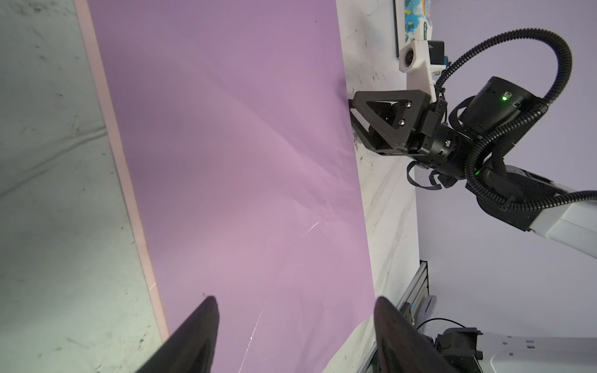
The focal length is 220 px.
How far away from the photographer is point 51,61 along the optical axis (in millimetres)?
107

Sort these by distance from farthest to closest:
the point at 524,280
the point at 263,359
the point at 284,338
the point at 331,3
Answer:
1. the point at 524,280
2. the point at 331,3
3. the point at 284,338
4. the point at 263,359

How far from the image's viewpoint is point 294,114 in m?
0.238

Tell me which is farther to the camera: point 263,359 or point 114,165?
point 263,359

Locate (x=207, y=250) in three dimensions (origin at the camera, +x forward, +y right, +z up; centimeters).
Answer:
(16.4, -6.7, -4.4)

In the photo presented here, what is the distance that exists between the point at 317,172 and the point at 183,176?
0.154 metres

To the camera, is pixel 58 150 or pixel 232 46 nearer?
pixel 58 150

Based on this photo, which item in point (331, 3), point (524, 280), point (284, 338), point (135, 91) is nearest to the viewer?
point (135, 91)

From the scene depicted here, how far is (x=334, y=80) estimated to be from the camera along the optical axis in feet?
0.989

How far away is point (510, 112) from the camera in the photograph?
10.32 inches

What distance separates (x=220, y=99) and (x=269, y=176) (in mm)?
74

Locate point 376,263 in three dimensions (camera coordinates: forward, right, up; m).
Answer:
(0.399, 0.141, -0.129)

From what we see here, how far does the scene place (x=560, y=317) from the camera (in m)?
0.515

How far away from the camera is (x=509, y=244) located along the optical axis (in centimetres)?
55.4

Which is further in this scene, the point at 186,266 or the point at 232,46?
the point at 232,46

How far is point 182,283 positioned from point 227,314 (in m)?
0.047

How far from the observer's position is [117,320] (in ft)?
0.407

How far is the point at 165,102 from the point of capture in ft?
0.472

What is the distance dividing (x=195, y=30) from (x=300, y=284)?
0.764 feet

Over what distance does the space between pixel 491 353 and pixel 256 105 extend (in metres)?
0.461

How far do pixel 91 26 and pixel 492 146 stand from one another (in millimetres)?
389

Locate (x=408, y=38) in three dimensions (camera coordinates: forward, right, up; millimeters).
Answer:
(485, 243, 306)

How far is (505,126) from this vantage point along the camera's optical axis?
26.3cm
